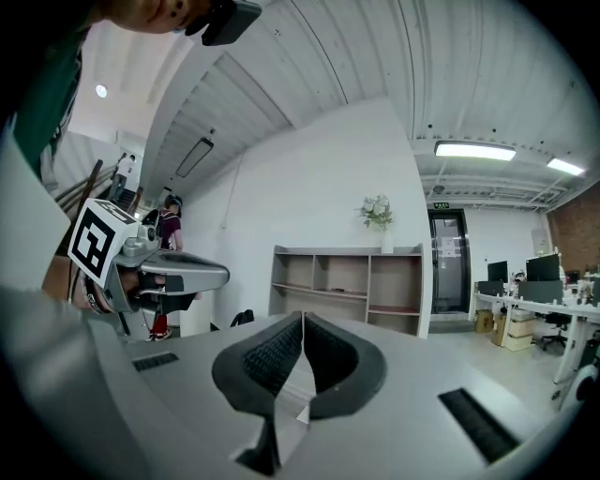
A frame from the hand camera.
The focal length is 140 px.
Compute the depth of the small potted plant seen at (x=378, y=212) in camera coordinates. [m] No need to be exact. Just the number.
0.7
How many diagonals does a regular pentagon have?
Five diagonals
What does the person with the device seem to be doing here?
Operating hand-held grippers
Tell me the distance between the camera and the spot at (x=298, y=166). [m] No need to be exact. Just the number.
1.3
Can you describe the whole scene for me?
This is a fisheye view of a bright office with white walls and a white ceiling, seen from a gripper with black jaws. A low shelf unit with greenery on top stands against the wall, and desks with monitors are on the right. On the left there is another gripper-like device with a black-and-white square marker, and people are partly visible.
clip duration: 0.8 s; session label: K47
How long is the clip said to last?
0.8 s
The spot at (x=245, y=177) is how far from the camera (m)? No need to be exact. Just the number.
1.8
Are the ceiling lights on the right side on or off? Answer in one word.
On
